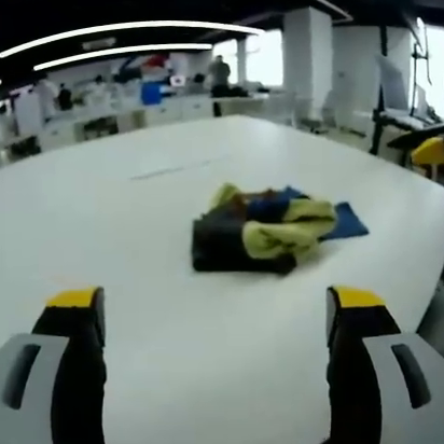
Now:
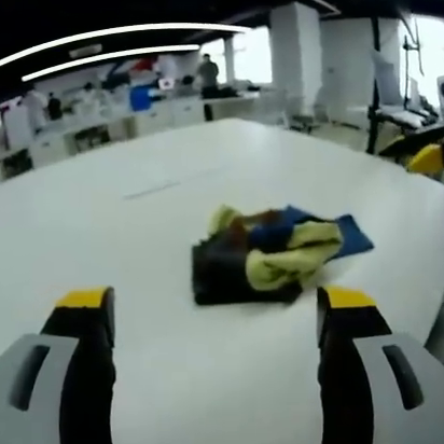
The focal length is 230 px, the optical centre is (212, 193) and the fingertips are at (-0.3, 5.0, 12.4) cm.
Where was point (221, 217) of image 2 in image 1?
[222, 193]
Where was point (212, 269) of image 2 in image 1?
[211, 236]
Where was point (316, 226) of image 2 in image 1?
[312, 202]
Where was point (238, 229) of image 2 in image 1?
[238, 203]
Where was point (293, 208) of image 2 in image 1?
[292, 189]
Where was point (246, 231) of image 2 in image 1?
[245, 204]
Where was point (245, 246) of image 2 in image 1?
[243, 217]
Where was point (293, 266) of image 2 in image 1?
[289, 238]
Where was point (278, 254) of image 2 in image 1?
[274, 225]
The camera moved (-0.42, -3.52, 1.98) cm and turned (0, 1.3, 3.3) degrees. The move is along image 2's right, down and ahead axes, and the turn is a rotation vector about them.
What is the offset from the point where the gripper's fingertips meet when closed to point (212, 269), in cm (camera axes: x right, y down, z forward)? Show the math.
Match in image 1: (211, 236)
Lens distortion: too large to triangulate
Depth ≈ 25.7 cm
Right of the camera ≈ 0.0 cm
Down from the camera ≈ 8.9 cm
From the fingertips = (right, down, depth) - fingertips = (0.0, 8.9, 25.7) - (-0.3, 5.0, 12.4) = (0.3, 3.9, 13.3) cm
If I closed now, would that point be between the fingertips? no
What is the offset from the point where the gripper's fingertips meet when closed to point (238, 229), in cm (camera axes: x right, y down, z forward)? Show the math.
Match in image 1: (238, 203)
Lens distortion: small
Corrected for the turn = (238, 203) rotated by (0, -1.3, -3.3) degrees = (233, 202)
Parallax in y = 202 - 229 = -27 px
Pixels from centre = 202 - 193 = 9 px
Depth = (focal length * move down - pixels from centre * move ahead) / parallax = (230 * (-3.52) - 9 * 1.98) / (-27) = (-809.6 - 17.82) / (-27) = -827.42 / (-27) = 30.6 cm
Right of the camera = (x - centre x) * depth / focal length = (238 - 212) * 30.6 / 230 = 3.5 cm
Down from the camera = (y - centre y) * depth / focal length = (229 - 193) * 30.6 / 230 = 4.8 cm
From the fingertips = (right, down, depth) - fingertips = (3.5, 4.8, 30.6) - (-0.3, 5.0, 12.4) = (3.8, -0.2, 18.2) cm
If I closed now, would that point be between the fingertips? no
